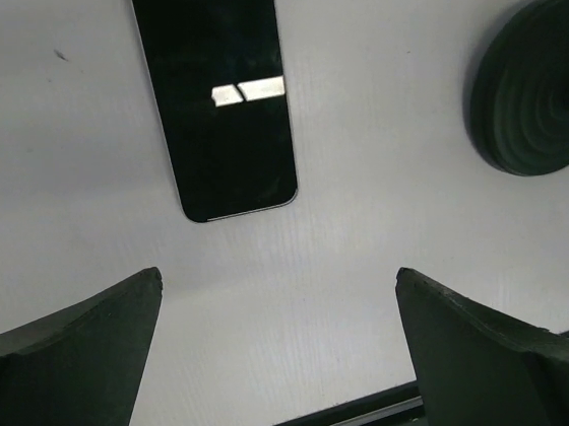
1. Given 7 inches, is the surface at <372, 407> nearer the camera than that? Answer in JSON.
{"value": false}
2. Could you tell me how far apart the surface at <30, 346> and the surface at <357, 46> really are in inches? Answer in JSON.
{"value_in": 8.6}
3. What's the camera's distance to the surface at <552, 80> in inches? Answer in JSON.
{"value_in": 10.1}
